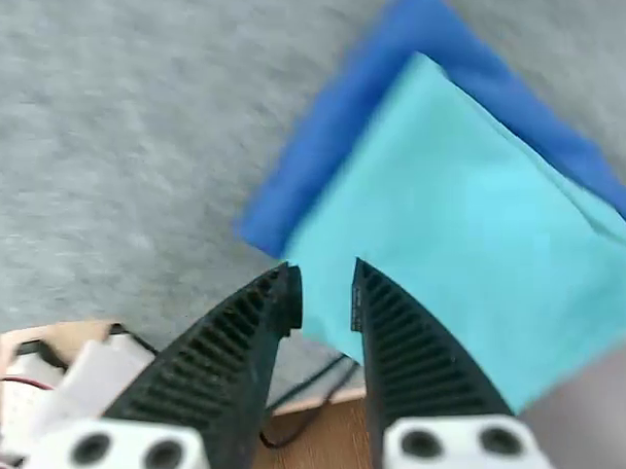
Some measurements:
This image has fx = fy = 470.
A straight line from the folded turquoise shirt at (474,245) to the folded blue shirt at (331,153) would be 3.6 inches long.
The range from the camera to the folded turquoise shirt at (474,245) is 9.7 inches.
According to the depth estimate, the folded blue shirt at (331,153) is 9.2 inches from the camera.
